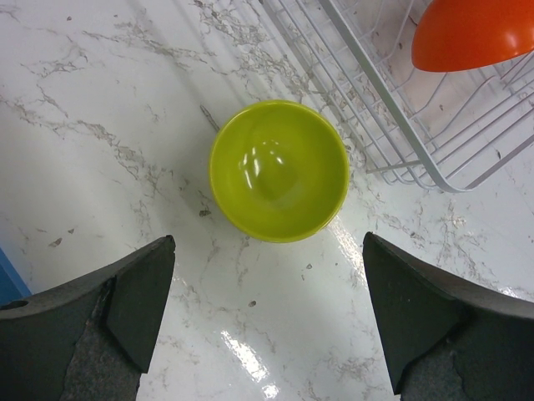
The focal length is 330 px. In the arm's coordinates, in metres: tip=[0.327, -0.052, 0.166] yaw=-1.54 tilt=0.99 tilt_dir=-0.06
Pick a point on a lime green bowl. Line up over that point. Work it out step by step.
Lime green bowl: at (279, 163)
Going straight down, the gripper lands at: (253, 239)
Offset right in the picture ≈ 0.026 m
Offset up in the picture ≈ 0.068 m
Picture right, in the arm's axes = (cos(yaw), sin(yaw)) = (cos(-1.54), sin(-1.54)) = (0.031, -1.000)
Picture up, in the arm's axes = (-sin(yaw), cos(yaw)) = (1.000, 0.031)
Move = offset right × picture right + offset up × picture up = 0.026 × (0.031, -1.000) + 0.068 × (1.000, 0.031) = (0.069, -0.024) m
New position = tip + move = (0.327, -0.052) + (0.069, -0.024) = (0.396, -0.076) m
Distance to move = √(0.069² + (-0.024)²) = 0.073 m
Lined up already (within 0.02 m)? 0.073 ≥ 0.02, so no
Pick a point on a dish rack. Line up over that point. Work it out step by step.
Dish rack: at (429, 129)
Going straight down, the gripper lands at: (253, 239)
Offset right in the picture ≈ 0.190 m
Offset up in the picture ≈ 0.111 m
Picture right, in the arm's axes = (cos(yaw), sin(yaw)) = (cos(-1.54), sin(-1.54)) = (0.031, -1.000)
Picture up, in the arm's axes = (-sin(yaw), cos(yaw)) = (1.000, 0.031)
Move = offset right × picture right + offset up × picture up = 0.190 × (0.031, -1.000) + 0.111 × (1.000, 0.031) = (0.117, -0.187) m
New position = tip + move = (0.327, -0.052) + (0.117, -0.187) = (0.444, -0.239) m
Distance to move = √(0.117² + (-0.187)²) = 0.221 m
Lined up already (within 0.02 m)? 0.221 ≥ 0.02, so no
